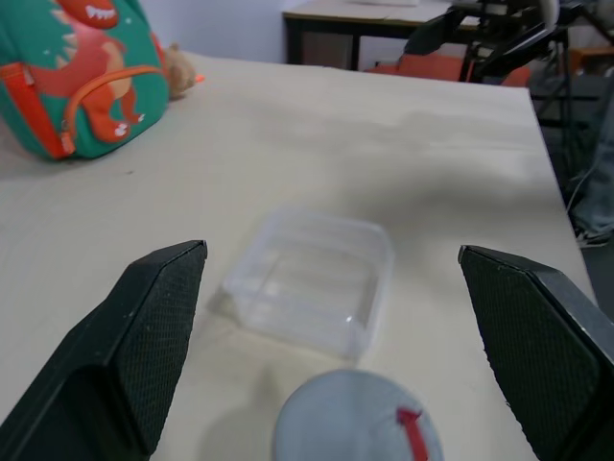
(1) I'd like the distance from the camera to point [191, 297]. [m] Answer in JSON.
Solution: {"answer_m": 0.092}
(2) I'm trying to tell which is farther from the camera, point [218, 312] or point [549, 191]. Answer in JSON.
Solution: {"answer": "point [549, 191]"}
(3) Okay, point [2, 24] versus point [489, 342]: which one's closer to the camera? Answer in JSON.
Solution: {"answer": "point [489, 342]"}
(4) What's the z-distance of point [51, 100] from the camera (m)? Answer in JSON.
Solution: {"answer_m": 0.432}
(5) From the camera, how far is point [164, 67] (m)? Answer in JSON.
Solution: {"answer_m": 0.559}
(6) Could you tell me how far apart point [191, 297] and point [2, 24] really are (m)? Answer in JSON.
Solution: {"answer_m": 0.480}
